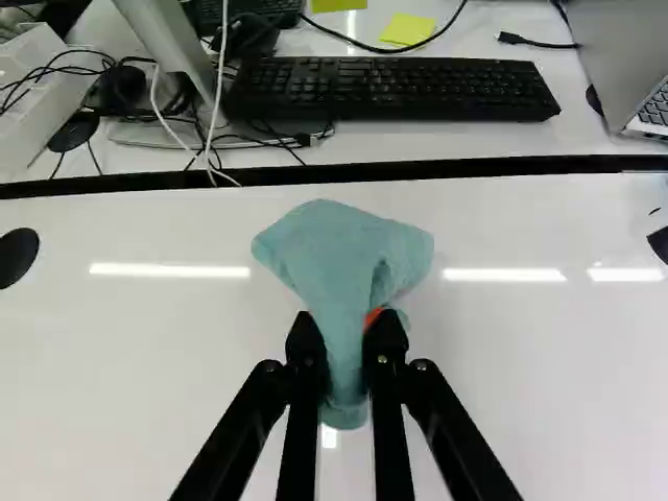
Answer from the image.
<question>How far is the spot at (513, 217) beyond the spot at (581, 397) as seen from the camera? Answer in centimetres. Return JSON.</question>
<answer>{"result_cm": 7.1}</answer>
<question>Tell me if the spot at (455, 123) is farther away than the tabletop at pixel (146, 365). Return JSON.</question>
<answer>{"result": true}</answer>
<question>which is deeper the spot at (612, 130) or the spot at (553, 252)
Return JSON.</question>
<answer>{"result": "spot at (612, 130)"}</answer>
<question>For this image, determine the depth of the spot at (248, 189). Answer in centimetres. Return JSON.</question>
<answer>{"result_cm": 32.7}</answer>
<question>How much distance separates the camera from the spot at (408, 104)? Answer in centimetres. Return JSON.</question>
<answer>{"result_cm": 31.9}</answer>
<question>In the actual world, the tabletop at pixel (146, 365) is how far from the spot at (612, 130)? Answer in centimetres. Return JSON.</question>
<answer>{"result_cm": 61.7}</answer>
